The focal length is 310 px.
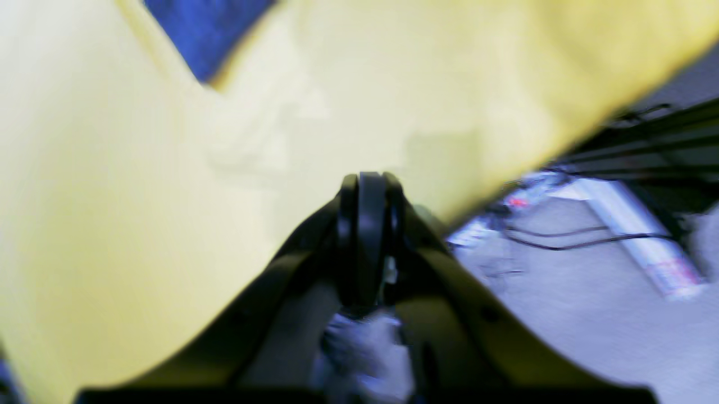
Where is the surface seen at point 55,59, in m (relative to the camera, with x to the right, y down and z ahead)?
(-0.292, -0.137, 0.280)

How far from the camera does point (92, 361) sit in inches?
13.37

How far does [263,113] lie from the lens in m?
0.21

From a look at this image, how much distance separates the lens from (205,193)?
23.7 centimetres

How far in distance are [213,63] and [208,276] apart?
0.543 feet

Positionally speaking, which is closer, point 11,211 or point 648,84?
point 648,84

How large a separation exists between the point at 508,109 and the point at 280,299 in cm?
14.9

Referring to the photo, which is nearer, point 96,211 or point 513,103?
point 513,103

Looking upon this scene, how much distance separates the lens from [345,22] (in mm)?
180

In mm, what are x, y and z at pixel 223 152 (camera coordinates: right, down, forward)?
(-104, -39, 224)

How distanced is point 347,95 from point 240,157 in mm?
92

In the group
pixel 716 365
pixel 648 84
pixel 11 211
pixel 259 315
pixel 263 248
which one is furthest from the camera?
pixel 716 365

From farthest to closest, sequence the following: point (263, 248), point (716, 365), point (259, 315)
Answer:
point (716, 365) → point (263, 248) → point (259, 315)

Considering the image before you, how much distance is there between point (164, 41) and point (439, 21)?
0.672ft

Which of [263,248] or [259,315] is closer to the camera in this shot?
[259,315]

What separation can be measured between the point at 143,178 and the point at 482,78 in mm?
276

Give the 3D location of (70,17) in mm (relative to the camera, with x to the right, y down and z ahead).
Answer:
(-263, -168, 265)

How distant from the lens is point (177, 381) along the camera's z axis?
48 millimetres

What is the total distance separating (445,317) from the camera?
6.6cm

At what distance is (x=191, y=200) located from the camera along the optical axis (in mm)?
244

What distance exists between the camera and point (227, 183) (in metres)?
0.23

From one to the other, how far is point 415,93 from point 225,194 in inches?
6.12

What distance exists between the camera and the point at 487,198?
6.58 inches
